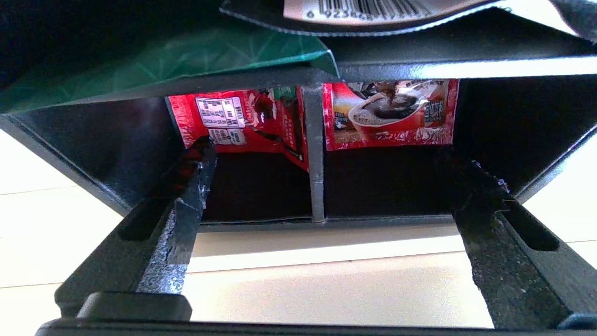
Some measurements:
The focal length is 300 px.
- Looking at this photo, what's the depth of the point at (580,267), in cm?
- It's about 7 centimeters away.
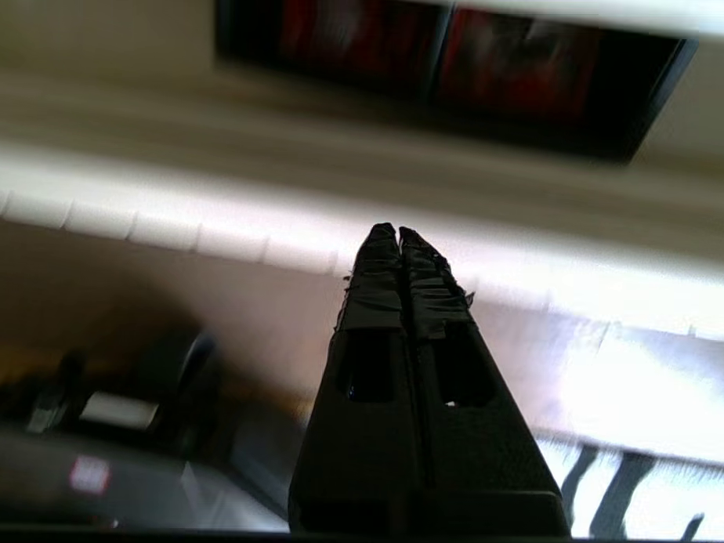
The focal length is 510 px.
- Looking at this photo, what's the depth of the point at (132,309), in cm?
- It's about 67 centimeters away.
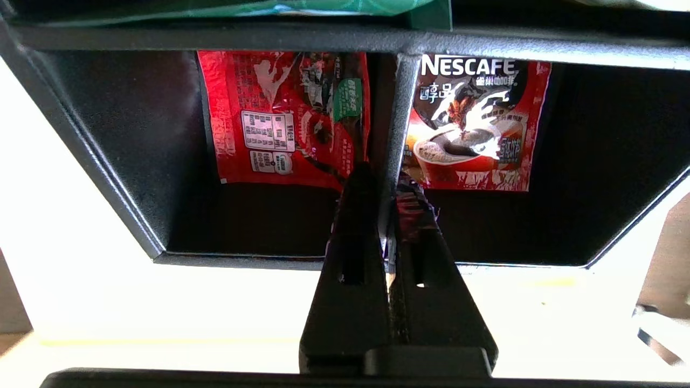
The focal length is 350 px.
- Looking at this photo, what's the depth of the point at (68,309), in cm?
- It's about 32 centimeters away.
